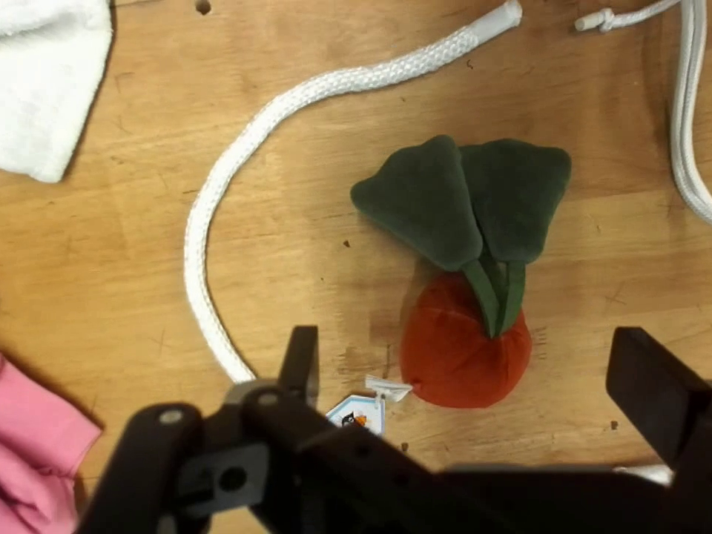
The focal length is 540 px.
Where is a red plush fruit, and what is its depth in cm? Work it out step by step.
Location: (461, 368)
Opposite edges: (410, 315), (515, 384)
Size in pixels = √((515 - 410)² + (384 - 315)²) = 126 px
Physical size ≈ 7.0 cm
Depth = focal length × physical size / size in pixels = 540 × 7.0 / 126 = 30.0 cm
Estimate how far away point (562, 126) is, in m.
0.330
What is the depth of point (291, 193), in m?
0.346
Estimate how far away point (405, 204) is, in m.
0.299
